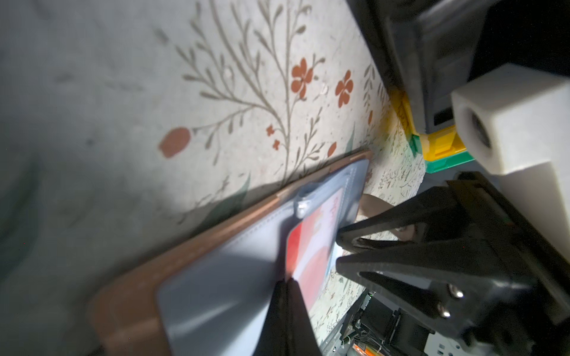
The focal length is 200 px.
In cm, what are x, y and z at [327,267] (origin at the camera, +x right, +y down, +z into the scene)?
(3.1, 6.1, 14.8)

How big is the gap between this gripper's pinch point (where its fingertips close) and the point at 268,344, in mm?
34

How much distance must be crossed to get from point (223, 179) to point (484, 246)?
0.422 ft

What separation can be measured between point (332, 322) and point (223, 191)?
315 mm

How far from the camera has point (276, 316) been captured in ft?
0.231

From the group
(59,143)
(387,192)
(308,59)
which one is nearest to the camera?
(59,143)

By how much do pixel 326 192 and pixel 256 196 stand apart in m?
0.043

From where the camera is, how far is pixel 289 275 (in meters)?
0.095

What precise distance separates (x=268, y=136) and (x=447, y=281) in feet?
0.374

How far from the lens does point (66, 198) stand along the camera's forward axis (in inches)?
1.51

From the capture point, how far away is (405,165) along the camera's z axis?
0.310 m

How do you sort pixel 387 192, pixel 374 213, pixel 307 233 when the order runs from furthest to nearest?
pixel 387 192
pixel 374 213
pixel 307 233

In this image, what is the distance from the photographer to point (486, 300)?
0.096 meters

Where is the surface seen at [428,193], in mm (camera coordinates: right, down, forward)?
(98, 10, 137)

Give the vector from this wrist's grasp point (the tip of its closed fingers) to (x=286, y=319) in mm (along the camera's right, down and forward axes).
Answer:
(2, -5, -24)

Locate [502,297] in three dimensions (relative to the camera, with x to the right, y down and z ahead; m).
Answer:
(0.103, 0.052, 0.094)

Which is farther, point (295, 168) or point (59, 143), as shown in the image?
point (295, 168)

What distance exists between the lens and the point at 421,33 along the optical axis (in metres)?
0.061

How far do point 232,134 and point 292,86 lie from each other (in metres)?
0.030

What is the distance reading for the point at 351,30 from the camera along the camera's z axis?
89mm

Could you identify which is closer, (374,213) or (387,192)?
(374,213)

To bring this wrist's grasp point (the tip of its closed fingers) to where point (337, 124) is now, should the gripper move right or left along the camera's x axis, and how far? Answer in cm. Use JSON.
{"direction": "right", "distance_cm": 3.0}

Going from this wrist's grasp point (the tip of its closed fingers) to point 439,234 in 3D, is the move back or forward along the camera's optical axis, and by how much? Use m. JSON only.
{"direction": "forward", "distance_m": 0.041}

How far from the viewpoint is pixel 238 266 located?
7.1cm

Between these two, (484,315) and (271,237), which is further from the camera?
(484,315)

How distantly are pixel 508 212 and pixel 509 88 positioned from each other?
0.077 meters

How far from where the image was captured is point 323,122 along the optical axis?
0.318 ft
